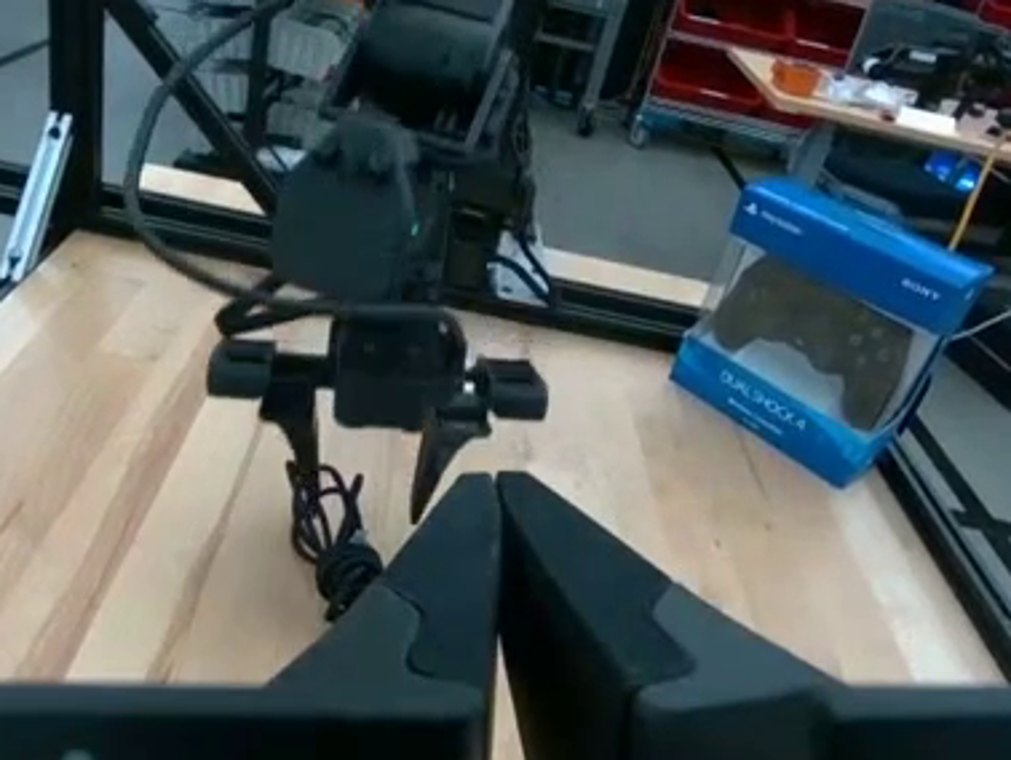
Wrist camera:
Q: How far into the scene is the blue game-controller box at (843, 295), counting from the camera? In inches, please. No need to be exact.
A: 25in
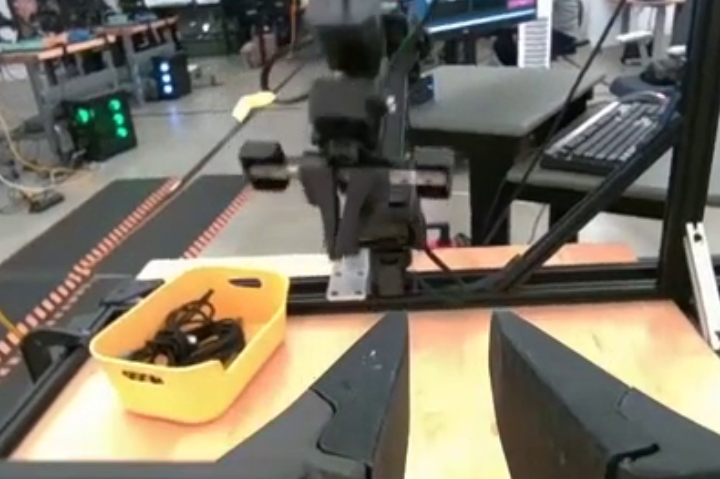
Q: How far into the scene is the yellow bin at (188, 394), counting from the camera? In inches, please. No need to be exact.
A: 22in
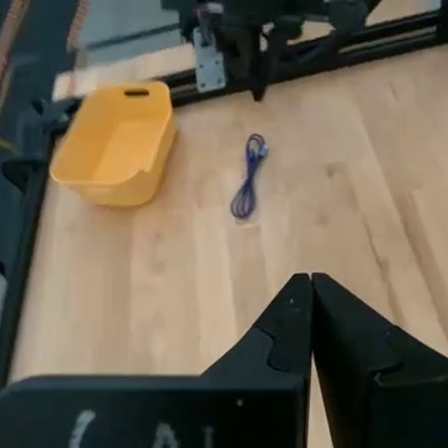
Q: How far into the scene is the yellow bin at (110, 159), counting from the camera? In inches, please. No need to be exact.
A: 27in
